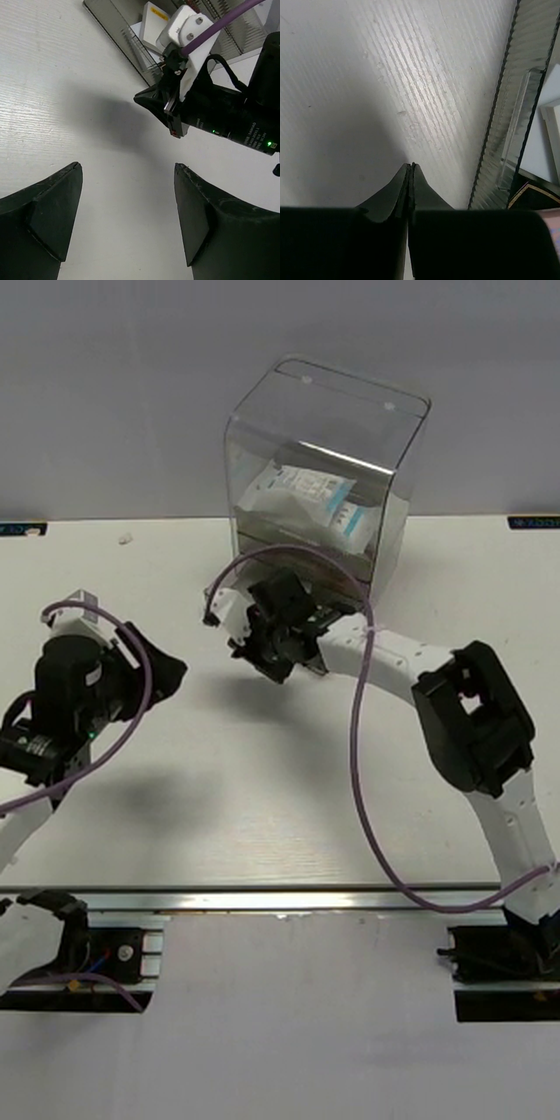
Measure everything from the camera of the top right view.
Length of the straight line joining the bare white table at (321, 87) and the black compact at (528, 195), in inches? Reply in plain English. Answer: The segment joining the bare white table at (321, 87) and the black compact at (528, 195) has a length of 6.5 inches.
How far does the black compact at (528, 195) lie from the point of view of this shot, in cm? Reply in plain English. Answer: The camera is separated from the black compact at (528, 195) by 16.7 centimetres.
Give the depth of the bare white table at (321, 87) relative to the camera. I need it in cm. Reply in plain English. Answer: The bare white table at (321, 87) has a depth from the camera of 14.9 centimetres.
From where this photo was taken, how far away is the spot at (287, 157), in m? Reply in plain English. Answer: In camera coordinates, the spot at (287, 157) has a depth of 0.155 metres.
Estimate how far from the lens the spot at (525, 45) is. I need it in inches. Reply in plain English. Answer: Measured from the camera, the spot at (525, 45) is 5.5 inches away.
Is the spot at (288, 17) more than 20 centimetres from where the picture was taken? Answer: No
